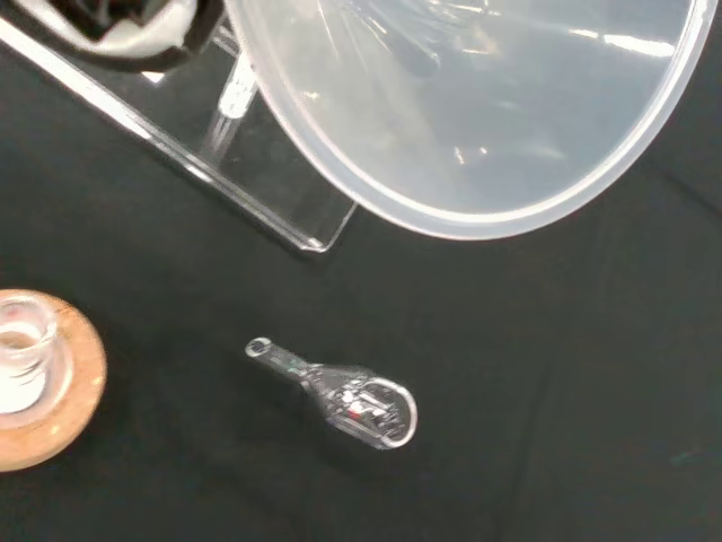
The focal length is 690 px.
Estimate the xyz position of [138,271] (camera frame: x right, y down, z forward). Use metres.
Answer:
(-0.124, 0.000, 0.381)

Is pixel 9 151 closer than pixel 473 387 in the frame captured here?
Yes

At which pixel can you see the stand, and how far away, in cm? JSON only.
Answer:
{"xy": [265, 181], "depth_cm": 43.5}

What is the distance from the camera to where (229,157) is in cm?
43.0

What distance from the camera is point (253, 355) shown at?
391 mm

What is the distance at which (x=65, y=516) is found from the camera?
0.33 meters

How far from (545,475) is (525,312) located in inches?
4.36

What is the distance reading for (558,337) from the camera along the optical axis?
1.612 feet

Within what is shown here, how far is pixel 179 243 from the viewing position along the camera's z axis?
0.40 m

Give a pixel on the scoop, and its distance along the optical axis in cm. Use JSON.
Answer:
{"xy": [350, 401], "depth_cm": 39.6}

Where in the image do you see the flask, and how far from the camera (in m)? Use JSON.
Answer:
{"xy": [28, 378], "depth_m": 0.300}

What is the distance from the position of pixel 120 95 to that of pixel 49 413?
0.20 m

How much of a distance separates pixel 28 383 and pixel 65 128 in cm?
15.8

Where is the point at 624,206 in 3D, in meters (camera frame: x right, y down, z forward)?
(0.214, -0.054, 0.570)

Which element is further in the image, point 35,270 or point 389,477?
point 389,477

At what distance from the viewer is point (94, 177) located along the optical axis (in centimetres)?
38.9

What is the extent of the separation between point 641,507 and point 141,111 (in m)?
0.41

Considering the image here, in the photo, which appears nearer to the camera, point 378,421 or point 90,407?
point 90,407

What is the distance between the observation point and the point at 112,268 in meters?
0.38

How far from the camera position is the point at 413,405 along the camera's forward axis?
40.8cm
